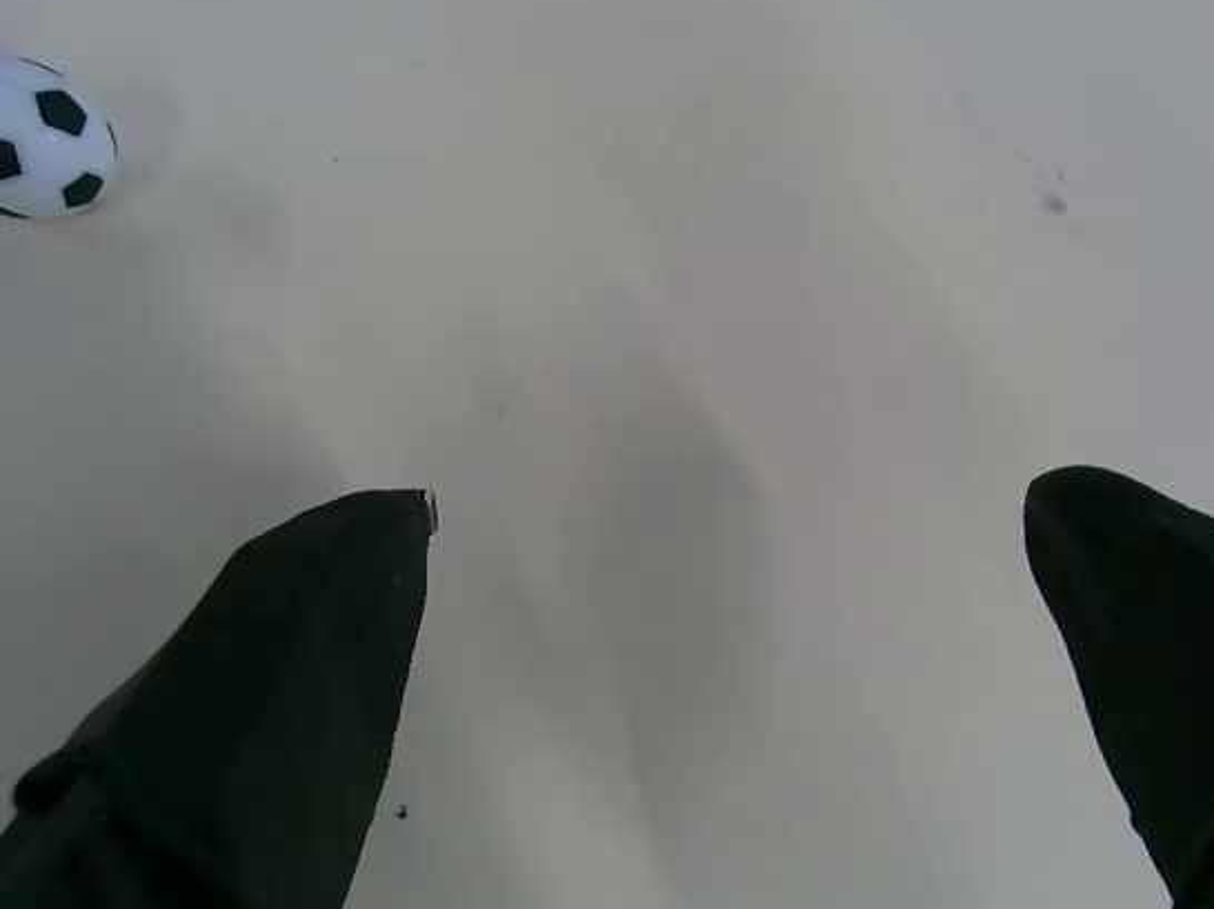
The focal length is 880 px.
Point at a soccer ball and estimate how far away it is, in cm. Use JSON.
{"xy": [56, 136], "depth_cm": 11.6}
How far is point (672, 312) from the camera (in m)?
0.162
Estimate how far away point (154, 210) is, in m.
0.131
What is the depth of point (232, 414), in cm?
12.1
